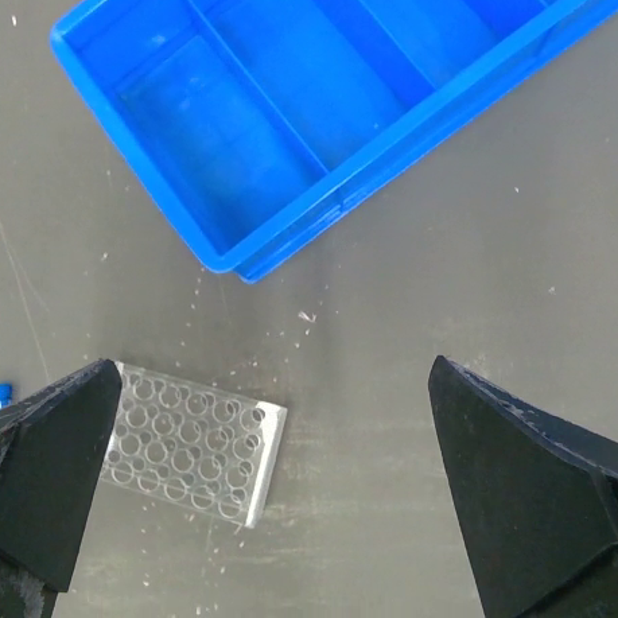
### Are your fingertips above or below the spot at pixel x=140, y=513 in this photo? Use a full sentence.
The fingertips appear above the spot at pixel x=140, y=513 in the photo.

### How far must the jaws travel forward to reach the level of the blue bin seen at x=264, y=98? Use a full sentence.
Projected onto the approach axis, the distance from the fingertips to the blue bin seen at x=264, y=98 comes to 23.7 cm.

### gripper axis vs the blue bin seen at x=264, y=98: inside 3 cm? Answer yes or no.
No.

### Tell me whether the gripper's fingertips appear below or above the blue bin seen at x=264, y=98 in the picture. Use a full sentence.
The gripper's fingertips appear below the blue bin seen at x=264, y=98 in the picture.

